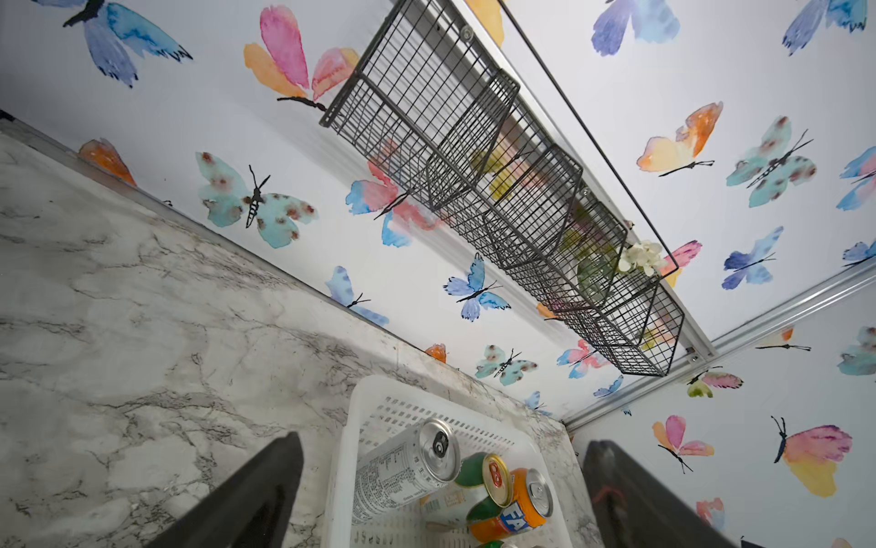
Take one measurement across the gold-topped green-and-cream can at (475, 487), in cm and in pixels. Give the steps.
Actual size ~ 12.1 cm
Edges: (421, 512), (509, 473)
Size in pixels = sqrt((509 - 421)**2 + (512 - 473)**2) = 96 px
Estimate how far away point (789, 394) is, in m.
0.63
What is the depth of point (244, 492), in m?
0.07
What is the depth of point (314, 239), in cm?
45.9
